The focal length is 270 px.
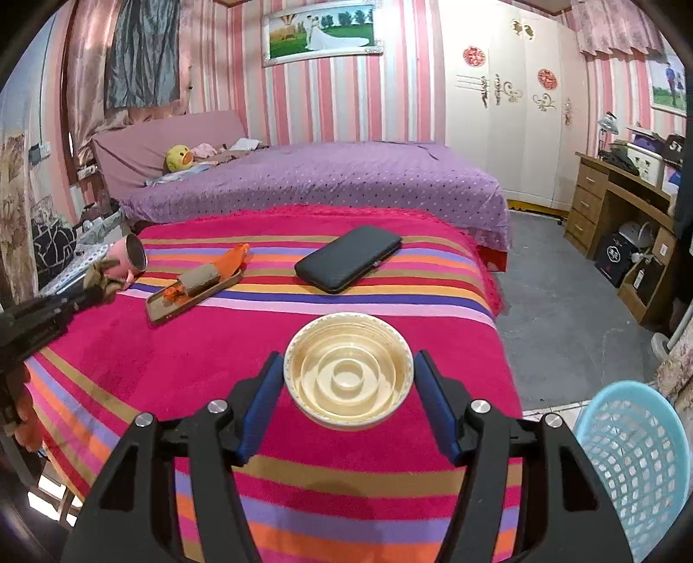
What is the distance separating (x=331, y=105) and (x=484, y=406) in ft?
10.034

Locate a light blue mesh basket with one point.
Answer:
[637, 468]

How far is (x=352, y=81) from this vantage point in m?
2.216

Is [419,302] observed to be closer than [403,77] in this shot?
Yes

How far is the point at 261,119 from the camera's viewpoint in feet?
8.405

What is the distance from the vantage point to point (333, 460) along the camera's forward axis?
0.518ft

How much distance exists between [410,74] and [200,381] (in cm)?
304.2

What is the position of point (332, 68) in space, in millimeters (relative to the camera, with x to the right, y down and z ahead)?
(-152, -2290, 2146)

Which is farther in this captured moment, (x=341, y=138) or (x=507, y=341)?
(x=341, y=138)

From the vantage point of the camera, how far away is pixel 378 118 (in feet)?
7.964

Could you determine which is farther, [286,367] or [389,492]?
[389,492]

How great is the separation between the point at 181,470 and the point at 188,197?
1299 millimetres

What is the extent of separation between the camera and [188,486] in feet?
0.426

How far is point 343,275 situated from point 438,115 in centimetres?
280.5

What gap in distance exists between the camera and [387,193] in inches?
37.98

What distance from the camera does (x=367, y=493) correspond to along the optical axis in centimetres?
13.7

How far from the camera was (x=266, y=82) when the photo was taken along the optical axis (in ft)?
7.487

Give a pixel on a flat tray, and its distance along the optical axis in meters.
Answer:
[193, 292], 0.312 meters

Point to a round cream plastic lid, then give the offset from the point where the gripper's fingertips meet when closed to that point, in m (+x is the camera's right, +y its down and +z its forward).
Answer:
(349, 370), offset (0.000, 0.004, -0.008)

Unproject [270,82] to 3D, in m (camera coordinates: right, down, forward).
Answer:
(-0.868, -2.282, 2.278)
